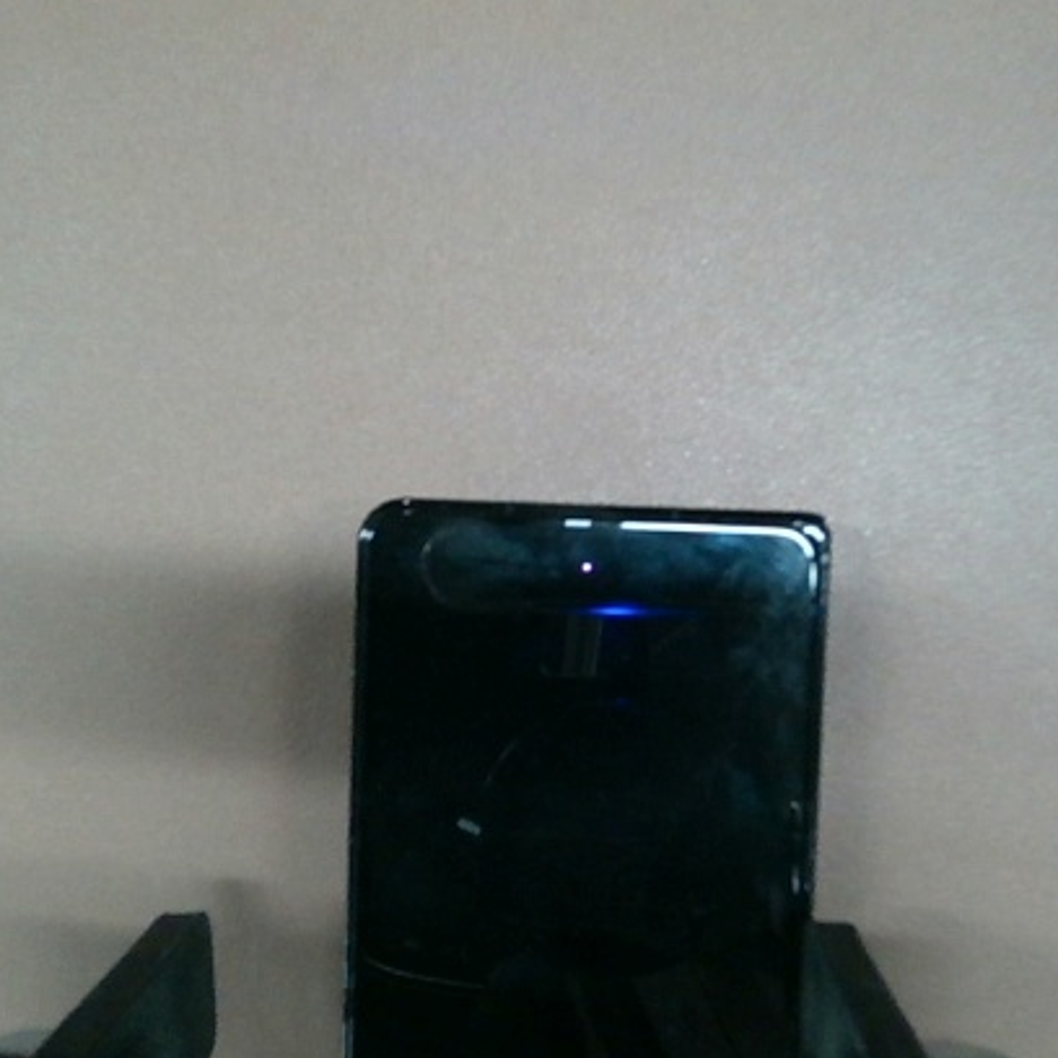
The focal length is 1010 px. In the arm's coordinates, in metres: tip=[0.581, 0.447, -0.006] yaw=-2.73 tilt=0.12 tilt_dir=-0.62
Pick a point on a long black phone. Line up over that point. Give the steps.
Long black phone: at (582, 846)
Spot straight below the gripper: (516, 942)
Gap right in the picture ≈ 0.012 m
Gap up in the picture ≈ 0.022 m
Picture right, in the arm's axes = (cos(yaw), sin(yaw)) = (cos(-2.73), sin(-2.73)) = (-0.916, -0.400)
Picture up, in the arm's axes = (-sin(yaw), cos(yaw)) = (0.400, -0.916)
Move = gap right · picture right + gap up · picture up = 0.012 · (-0.916, -0.400) + 0.022 · (0.400, -0.916) = (-0.002, -0.025) m
New position = tip + move = (0.581, 0.447) + (-0.002, -0.025) = (0.579, 0.422) m
Length of the move = √((-0.002)² + (-0.025)²) = 0.025 m
Already lined up (within 0.02 m)? 0.025 ≥ 0.02, so no
